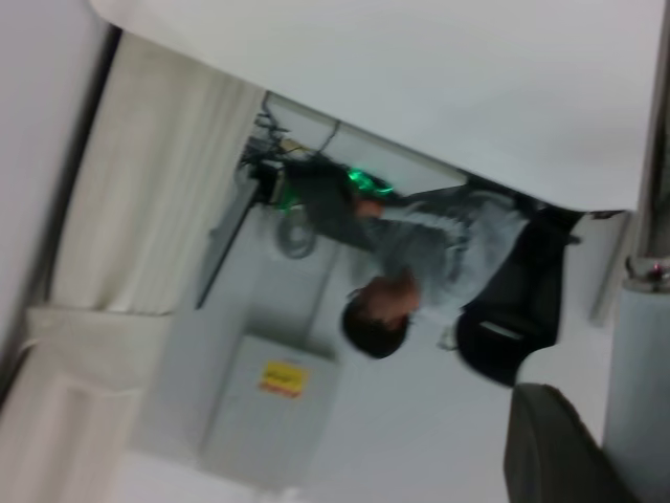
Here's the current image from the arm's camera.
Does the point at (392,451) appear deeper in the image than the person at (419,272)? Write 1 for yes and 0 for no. 1
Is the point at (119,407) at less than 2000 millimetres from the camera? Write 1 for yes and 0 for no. 1
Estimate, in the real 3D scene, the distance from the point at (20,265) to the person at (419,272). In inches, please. Approximately 67.9 inches
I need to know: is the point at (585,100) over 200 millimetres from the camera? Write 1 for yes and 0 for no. 1
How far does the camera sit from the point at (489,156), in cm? Approximately 67.9 centimetres
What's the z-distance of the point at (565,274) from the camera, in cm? Approximately 251.5 centimetres
